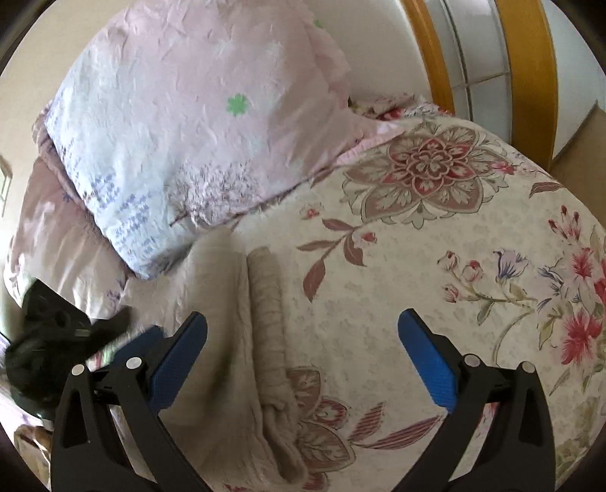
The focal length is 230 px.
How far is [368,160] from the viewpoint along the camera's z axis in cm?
25.7

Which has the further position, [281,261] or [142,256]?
[142,256]

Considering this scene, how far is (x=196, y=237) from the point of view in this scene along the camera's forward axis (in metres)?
0.297

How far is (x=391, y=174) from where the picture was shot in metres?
0.228

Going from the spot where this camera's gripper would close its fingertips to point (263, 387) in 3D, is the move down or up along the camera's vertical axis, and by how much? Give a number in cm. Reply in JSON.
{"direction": "down", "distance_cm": 5.7}

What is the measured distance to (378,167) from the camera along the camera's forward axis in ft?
0.797

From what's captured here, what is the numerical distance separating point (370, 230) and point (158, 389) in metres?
0.188

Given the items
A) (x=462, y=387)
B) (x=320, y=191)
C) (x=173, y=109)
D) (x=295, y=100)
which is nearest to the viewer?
(x=462, y=387)

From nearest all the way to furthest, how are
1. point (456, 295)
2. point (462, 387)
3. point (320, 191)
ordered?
point (462, 387), point (456, 295), point (320, 191)

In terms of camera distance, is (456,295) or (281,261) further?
(281,261)

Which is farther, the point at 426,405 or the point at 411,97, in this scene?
the point at 411,97

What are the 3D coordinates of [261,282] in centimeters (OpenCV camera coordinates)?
(-3.7, 3.1, 20.5)

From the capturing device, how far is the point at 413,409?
0.100 metres

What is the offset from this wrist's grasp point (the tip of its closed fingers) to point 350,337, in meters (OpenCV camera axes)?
(0.031, 0.025, 0.020)

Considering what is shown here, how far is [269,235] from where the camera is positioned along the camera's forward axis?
25.4 centimetres

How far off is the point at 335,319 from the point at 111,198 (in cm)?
29.3

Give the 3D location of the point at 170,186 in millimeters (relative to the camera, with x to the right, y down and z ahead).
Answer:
(-155, -71, 234)

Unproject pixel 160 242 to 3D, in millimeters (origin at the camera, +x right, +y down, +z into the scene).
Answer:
(-195, -8, 278)

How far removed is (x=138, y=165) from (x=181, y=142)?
0.199ft

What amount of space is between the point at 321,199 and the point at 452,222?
0.455 ft

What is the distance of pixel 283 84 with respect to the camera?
0.647ft

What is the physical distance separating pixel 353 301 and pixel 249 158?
0.178m

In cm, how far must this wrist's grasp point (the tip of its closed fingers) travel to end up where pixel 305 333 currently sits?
4.6

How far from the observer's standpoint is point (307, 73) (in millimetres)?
208

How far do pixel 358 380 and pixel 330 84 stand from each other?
1.019 feet

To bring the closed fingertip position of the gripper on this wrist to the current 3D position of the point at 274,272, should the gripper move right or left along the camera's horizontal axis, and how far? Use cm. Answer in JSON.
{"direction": "left", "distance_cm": 2.7}

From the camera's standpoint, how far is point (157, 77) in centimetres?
14.1
